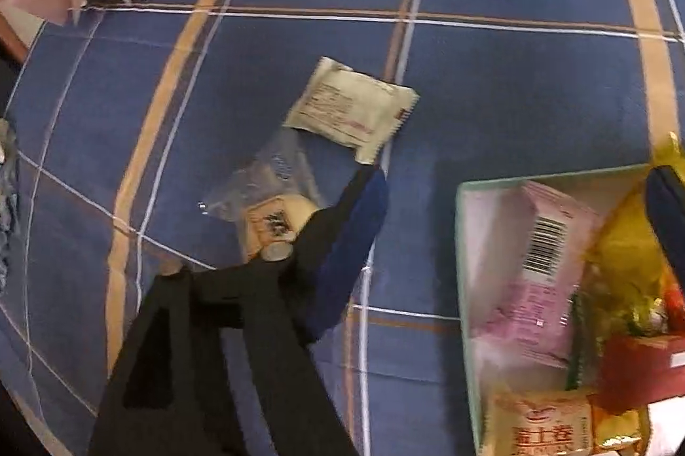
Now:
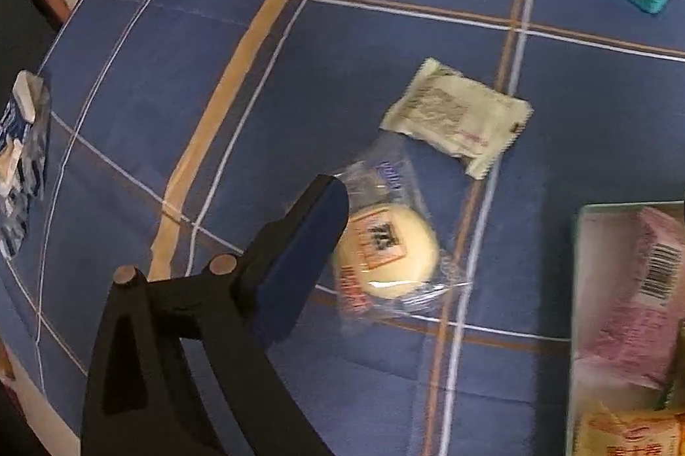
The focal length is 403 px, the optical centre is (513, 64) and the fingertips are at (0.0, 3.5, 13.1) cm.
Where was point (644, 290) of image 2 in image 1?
[529, 266]
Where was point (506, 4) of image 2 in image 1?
out of view
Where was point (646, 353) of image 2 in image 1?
[539, 331]
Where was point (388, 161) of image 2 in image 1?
[282, 154]
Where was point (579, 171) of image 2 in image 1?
[469, 150]
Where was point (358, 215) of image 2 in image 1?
[254, 205]
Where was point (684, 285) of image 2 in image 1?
[571, 260]
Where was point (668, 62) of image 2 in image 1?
[562, 35]
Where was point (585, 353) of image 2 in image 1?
[479, 332]
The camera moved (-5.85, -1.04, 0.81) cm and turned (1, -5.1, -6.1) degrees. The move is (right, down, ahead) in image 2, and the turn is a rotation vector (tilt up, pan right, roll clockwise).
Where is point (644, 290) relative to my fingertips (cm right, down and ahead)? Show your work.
Same point in image 1: (529, 266)
Lens distortion: too large to triangulate
Depth by eye ≈ 18.9 cm
Right of the camera ≈ 7.3 cm
Down from the camera ≈ 12.6 cm
Offset = (right, down, depth) - fingertips = (7.3, 12.6, 18.9) - (0.0, 3.5, 13.1) = (7.3, 9.1, 5.8) cm
Would the fingertips close on that exact spot? no
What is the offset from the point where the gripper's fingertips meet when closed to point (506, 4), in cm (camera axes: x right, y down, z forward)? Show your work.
Same point in image 1: out of view, so can't triangulate
Depth by eye ≈ 33.9 cm
Right of the camera = (x - centre x) · depth / focal length = (506 - 513) · 33.9 / 403 = -0.6 cm
Down from the camera = (y - centre y) · depth / focal length = (4 - 64) · 33.9 / 403 = -5.0 cm
Offset = (right, down, depth) - fingertips = (-0.6, -5.0, 33.9) - (0.0, 3.5, 13.1) = (-0.6, -8.5, 20.8) cm
Would the fingertips close on that exact spot? no
